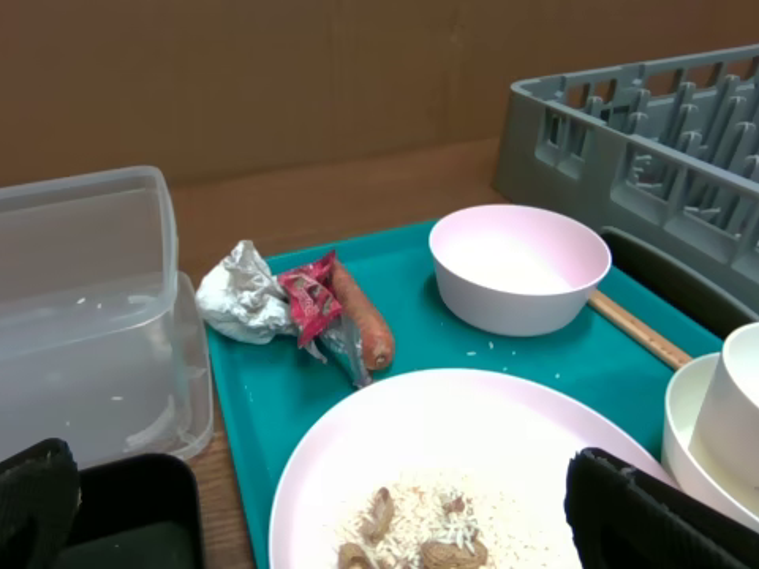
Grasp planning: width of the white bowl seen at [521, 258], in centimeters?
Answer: 11cm
